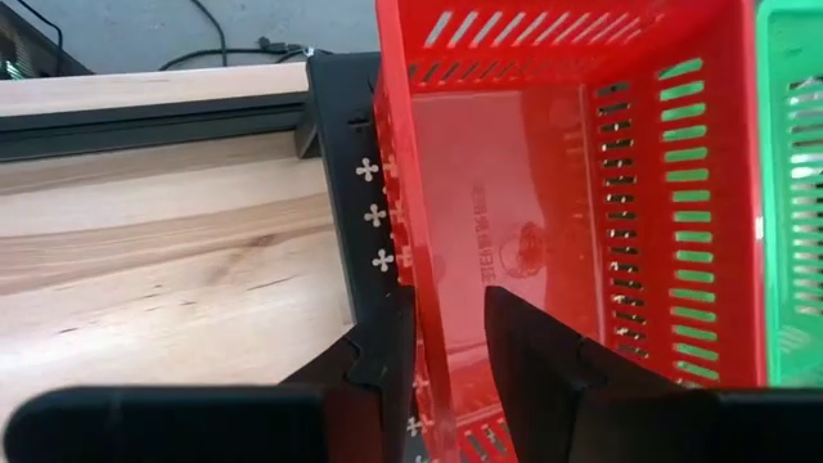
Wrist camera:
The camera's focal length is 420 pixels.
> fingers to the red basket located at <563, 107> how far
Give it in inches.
around 4.4 inches
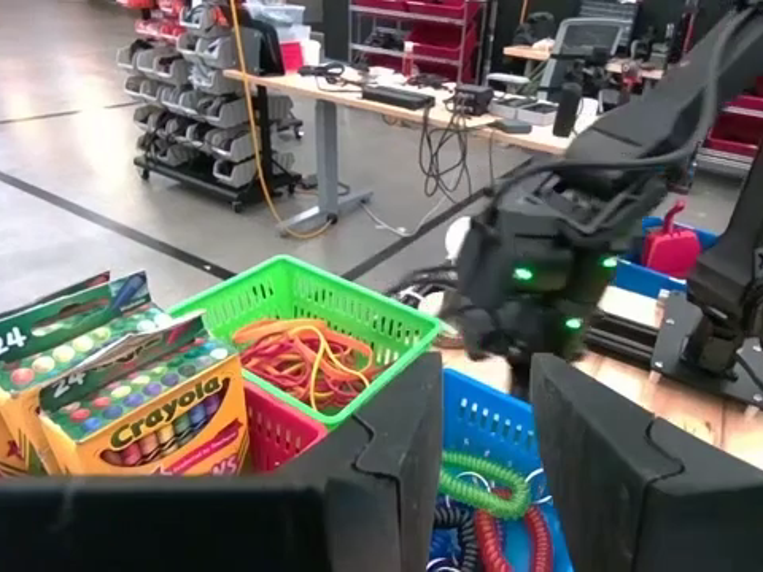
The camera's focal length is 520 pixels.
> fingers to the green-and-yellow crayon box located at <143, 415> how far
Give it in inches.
around 6.5 inches
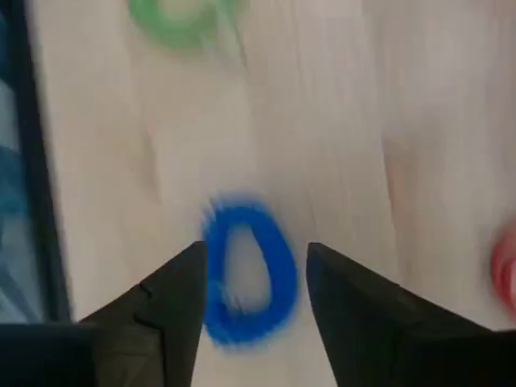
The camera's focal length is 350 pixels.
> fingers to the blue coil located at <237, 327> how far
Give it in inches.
around 1.7 inches
